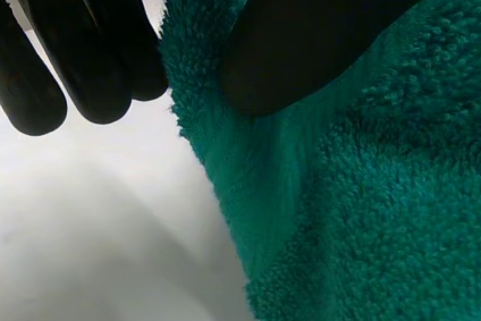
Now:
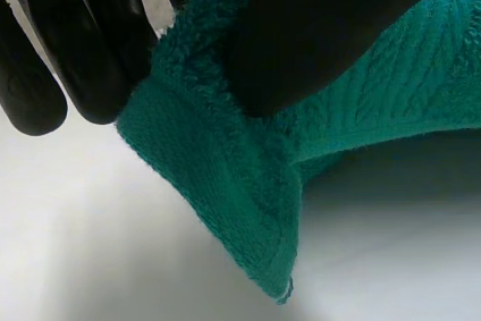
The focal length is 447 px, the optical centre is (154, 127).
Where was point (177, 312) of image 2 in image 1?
out of view
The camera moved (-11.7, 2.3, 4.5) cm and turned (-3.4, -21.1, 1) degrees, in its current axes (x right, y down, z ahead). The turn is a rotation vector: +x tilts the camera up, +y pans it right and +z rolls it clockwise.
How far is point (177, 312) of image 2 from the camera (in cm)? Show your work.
Same point in image 1: out of view, so can't triangulate
Depth ~ 18.7 cm
